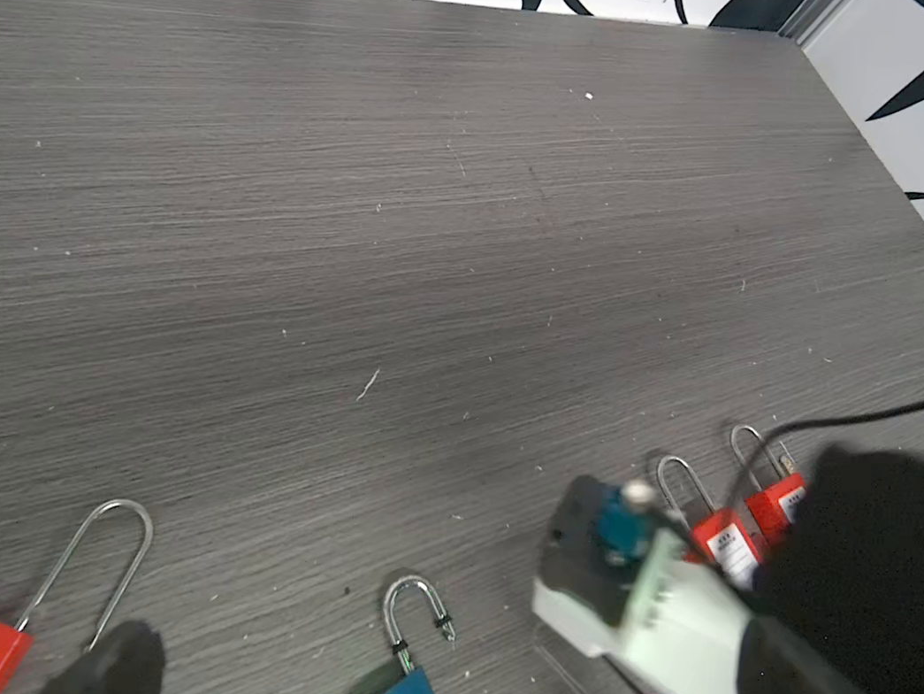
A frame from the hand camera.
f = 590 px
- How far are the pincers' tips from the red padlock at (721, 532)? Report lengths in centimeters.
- Something like 32.3 centimeters.
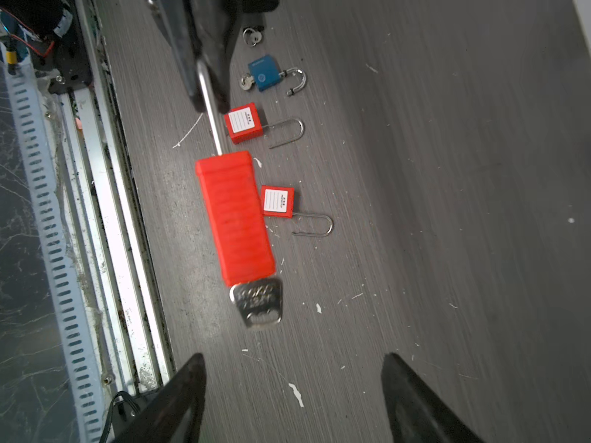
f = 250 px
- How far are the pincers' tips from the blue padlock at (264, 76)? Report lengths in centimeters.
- Something like 36.1 centimeters.
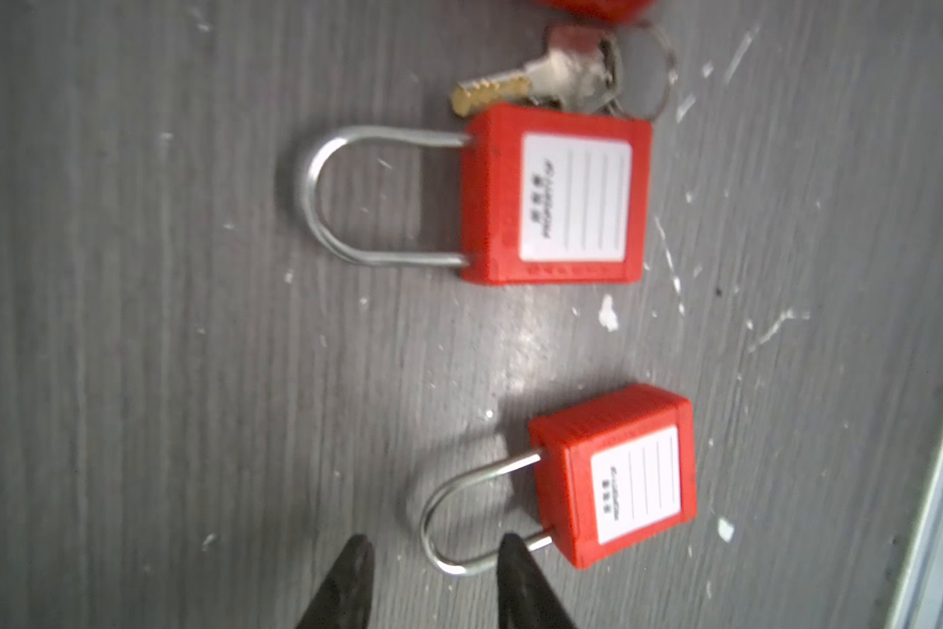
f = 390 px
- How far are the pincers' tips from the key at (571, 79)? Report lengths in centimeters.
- Something like 12.7 centimeters.
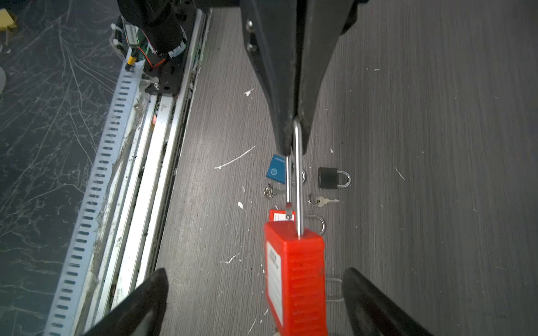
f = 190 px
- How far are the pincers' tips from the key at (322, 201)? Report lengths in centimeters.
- Something like 23.7 centimeters.
